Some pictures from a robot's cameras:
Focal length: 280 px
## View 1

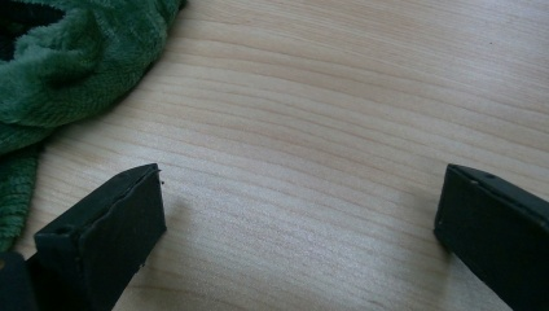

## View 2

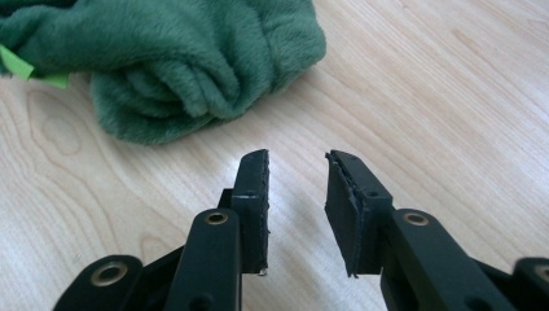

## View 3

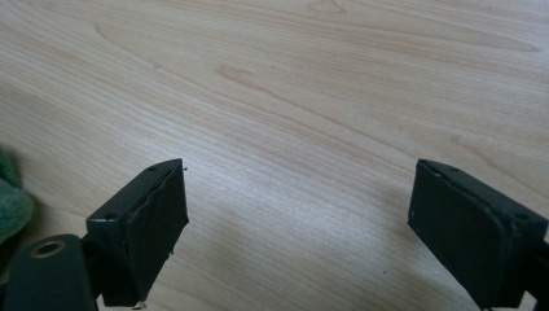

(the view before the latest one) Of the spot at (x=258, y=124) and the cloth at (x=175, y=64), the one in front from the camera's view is the cloth at (x=175, y=64).
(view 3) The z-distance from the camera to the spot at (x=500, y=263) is 6 centimetres.
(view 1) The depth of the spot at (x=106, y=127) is 11 centimetres.
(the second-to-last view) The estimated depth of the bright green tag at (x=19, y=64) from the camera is 10 centimetres.
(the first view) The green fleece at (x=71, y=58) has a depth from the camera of 10 centimetres.
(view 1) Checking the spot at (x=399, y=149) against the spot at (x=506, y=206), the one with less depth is the spot at (x=506, y=206).
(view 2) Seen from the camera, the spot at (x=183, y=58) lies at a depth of 10 centimetres.
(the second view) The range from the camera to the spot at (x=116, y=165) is 13 centimetres.
